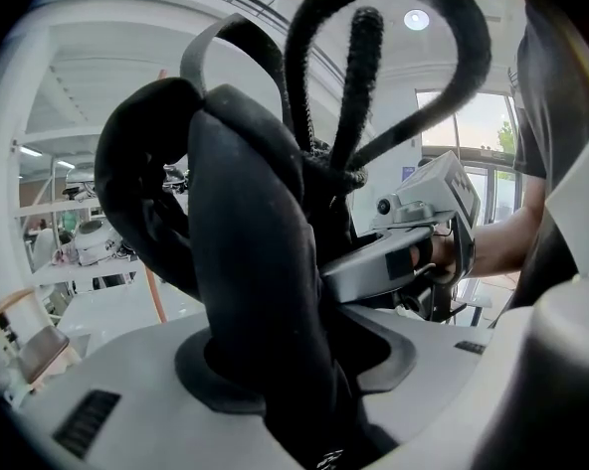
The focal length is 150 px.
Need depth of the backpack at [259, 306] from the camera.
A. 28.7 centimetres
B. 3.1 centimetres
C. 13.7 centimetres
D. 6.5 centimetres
D
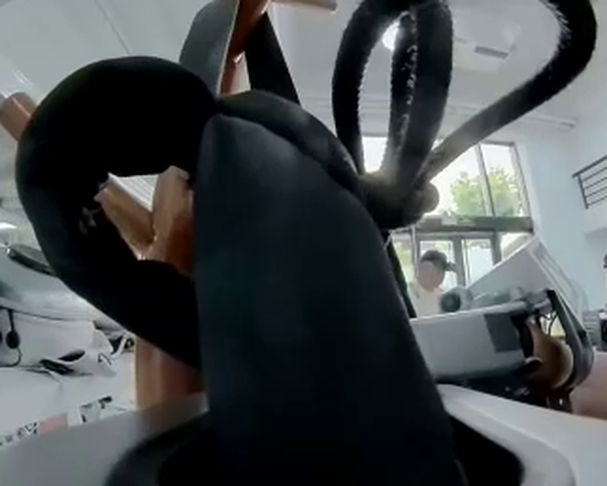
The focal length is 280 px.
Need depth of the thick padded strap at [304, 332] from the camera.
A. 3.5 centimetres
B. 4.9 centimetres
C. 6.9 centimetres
C
